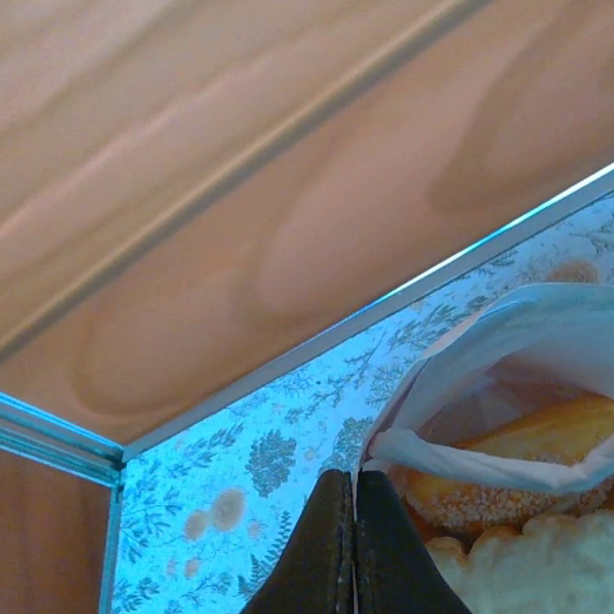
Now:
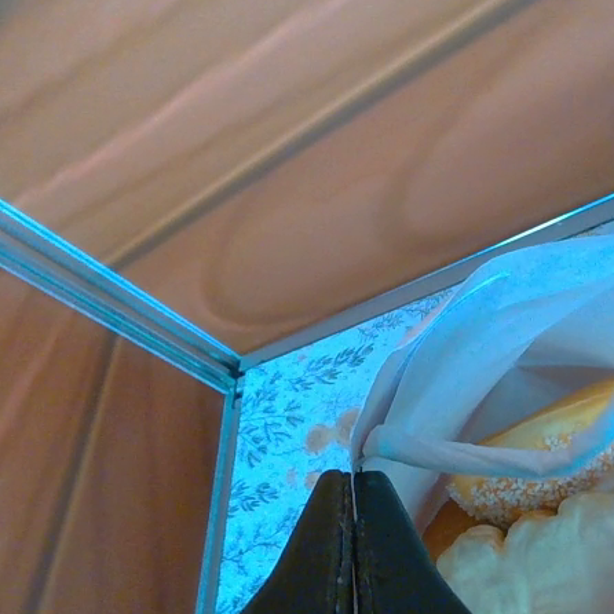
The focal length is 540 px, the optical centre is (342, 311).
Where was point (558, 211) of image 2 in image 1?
[392, 285]
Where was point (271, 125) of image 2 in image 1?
[115, 232]
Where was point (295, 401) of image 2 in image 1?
[173, 488]
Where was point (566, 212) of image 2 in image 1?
[405, 282]
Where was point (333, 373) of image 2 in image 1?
[208, 456]
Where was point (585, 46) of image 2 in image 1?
[386, 146]
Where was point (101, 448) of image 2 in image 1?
out of view
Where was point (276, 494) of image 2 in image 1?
[157, 589]
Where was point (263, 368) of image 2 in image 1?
[144, 457]
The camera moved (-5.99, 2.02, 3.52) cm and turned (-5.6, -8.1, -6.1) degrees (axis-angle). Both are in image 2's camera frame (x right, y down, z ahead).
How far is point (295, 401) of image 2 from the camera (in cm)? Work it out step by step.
In image 1: (173, 488)
Lens distortion: small
Corrected for the turn = (173, 488) rotated by (5.6, 8.1, 6.1) degrees = (243, 412)
Shift in x = 243 - 295 = -52 px
Pixels from centre = 243 - 342 = -99 px
Depth = (focal length * move right - pixels from centre * move ahead) / shift = (540 * (-5.99) - (-99) * 3.52) / (-52) = (-3234.6 - (-348.48)) / (-52) = -2886.12 / (-52) = 55.5 cm
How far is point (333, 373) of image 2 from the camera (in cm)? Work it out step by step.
In image 1: (208, 456)
Lens distortion: small
Corrected for the turn = (208, 456) rotated by (5.6, 8.1, 6.1) degrees = (277, 387)
Shift in x = 277 - 333 = -56 px
Pixels from centre = 277 - 342 = -65 px
Depth = (focal length * move right - pixels from centre * move ahead) / shift = (540 * (-5.99) - (-65) * 3.52) / (-56) = (-3234.6 - (-228.8)) / (-56) = -3005.8 / (-56) = 53.7 cm
